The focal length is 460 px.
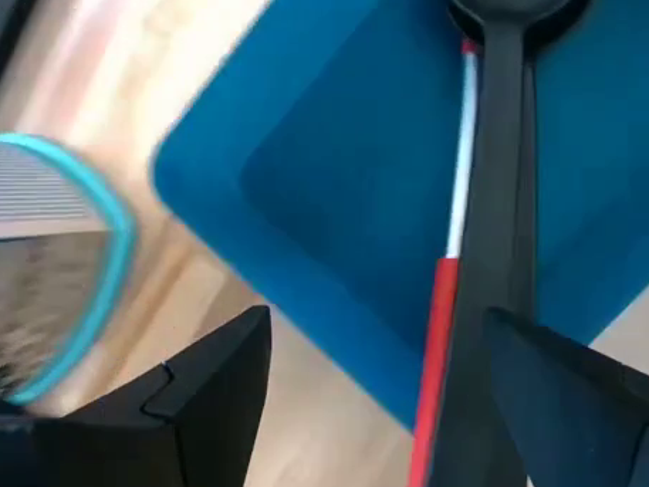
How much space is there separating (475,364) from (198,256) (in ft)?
0.573

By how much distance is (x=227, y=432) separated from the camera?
7.8cm

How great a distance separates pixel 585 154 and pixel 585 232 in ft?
0.130

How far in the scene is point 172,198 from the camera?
20.7 centimetres

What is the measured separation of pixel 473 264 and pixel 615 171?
11.8cm

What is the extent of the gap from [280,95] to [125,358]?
0.185 meters

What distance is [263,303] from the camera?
268 millimetres

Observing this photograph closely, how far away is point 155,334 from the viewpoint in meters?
0.282

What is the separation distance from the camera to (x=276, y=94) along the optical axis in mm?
232

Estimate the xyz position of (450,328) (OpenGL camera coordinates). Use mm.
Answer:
(46, -31, -167)

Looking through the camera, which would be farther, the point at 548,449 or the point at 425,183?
the point at 425,183

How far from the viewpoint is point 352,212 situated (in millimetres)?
254

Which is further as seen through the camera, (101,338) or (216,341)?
(101,338)

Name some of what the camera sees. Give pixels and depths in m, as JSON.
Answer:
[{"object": "red-handled utensil", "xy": [440, 305], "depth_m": 0.178}]

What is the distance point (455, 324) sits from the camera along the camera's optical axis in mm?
163

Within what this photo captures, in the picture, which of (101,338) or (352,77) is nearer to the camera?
(352,77)

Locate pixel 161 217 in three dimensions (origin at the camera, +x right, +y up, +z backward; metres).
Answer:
(-0.097, 0.015, -0.276)

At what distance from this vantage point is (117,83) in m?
0.275
